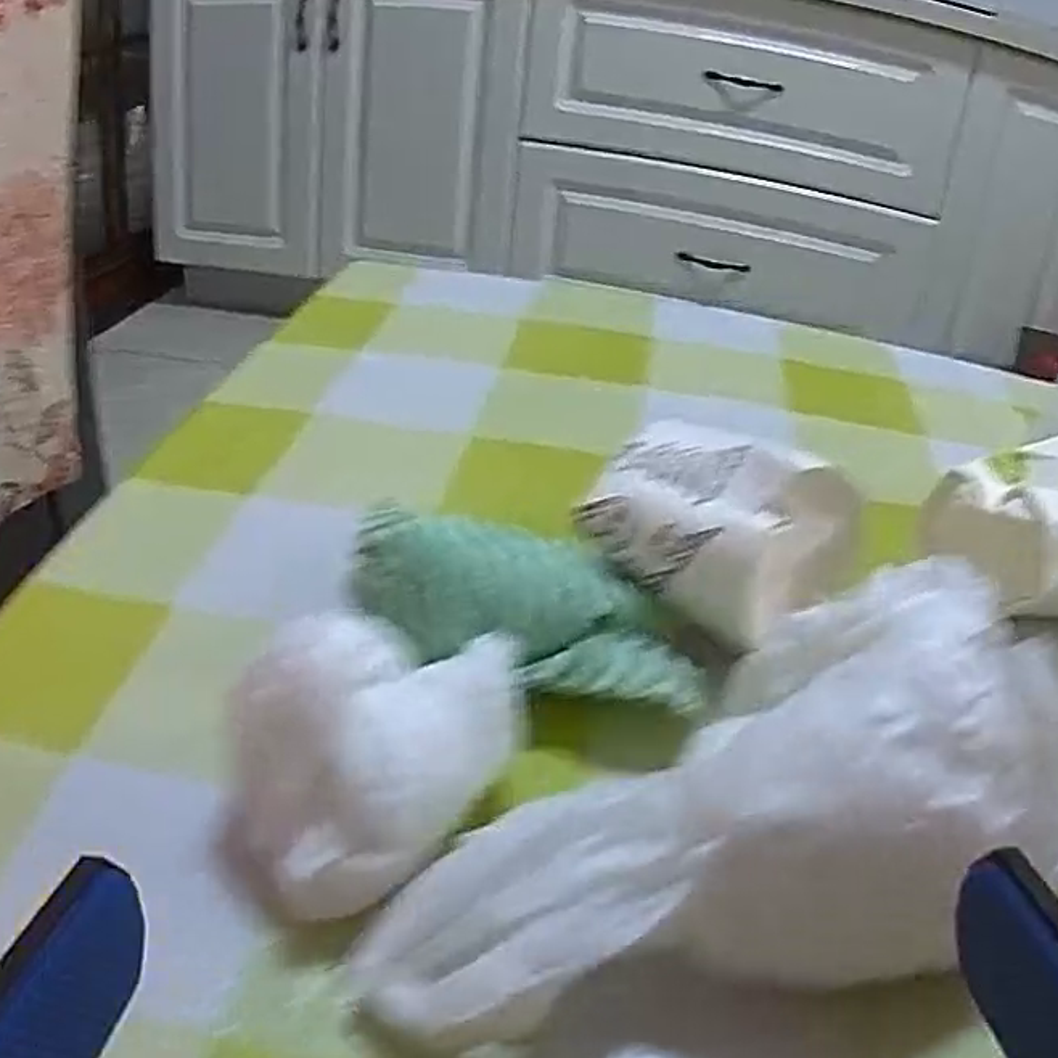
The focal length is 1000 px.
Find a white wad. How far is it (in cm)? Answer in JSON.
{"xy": [362, 751], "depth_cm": 17.2}
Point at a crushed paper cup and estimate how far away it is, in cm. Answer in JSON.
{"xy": [716, 534], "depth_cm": 22.6}
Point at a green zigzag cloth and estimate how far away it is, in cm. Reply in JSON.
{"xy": [507, 598], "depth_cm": 22.2}
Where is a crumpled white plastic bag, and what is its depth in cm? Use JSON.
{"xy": [798, 817], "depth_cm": 15.5}
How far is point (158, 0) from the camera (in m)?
1.572
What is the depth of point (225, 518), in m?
0.289
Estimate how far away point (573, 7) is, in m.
1.458
